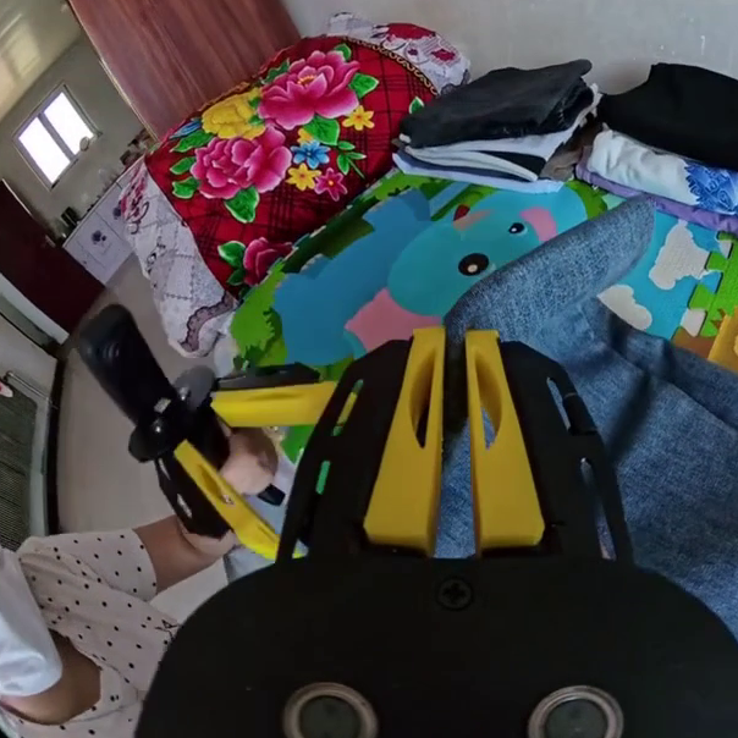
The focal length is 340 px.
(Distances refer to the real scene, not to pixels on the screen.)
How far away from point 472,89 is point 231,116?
2.518 feet

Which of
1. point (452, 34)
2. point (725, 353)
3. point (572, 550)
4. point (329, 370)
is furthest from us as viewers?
point (452, 34)

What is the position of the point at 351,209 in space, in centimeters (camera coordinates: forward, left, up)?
(87.8, 6.3, 43.3)

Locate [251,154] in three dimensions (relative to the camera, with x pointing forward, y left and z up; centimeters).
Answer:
(84.6, 37.1, 59.2)

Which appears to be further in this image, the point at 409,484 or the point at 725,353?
the point at 725,353

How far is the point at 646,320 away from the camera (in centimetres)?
39.7

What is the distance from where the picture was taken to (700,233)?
1.298ft

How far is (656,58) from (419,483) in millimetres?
1135

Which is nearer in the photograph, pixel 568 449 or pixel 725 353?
pixel 568 449

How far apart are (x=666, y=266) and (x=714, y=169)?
208mm

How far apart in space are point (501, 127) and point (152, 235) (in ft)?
3.27

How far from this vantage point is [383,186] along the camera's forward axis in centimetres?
88.3

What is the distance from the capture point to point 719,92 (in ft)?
0.92

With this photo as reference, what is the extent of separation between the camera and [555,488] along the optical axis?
0.203ft

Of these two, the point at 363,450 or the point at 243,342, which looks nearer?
the point at 363,450

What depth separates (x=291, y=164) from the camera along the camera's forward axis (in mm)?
827

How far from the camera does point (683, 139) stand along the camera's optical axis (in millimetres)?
327

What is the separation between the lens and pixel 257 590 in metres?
0.05

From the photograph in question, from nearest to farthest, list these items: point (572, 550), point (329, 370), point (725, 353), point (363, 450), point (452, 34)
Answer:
point (572, 550) → point (363, 450) → point (725, 353) → point (329, 370) → point (452, 34)

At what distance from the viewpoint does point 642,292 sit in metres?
0.42

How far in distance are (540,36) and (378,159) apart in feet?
2.14

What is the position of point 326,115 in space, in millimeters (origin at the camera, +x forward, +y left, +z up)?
(831, 162, 725)

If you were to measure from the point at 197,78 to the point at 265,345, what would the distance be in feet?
4.50
